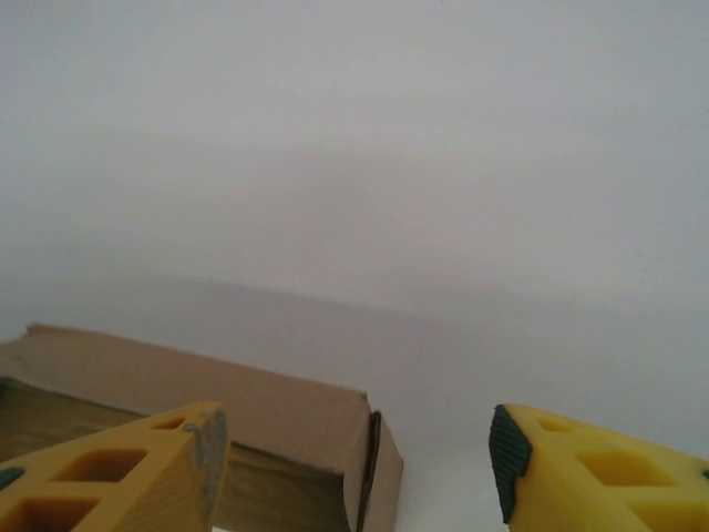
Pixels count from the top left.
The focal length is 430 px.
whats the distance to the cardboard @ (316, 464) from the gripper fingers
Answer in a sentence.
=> Distance from the claw tips to the cardboard @ (316, 464) is estimated at 3.7 cm.
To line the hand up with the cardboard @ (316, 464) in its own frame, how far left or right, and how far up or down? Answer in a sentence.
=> The sideways and vertical offset from the gripper's axis to the cardboard @ (316, 464) is 1.3 cm left and 3.1 cm down.
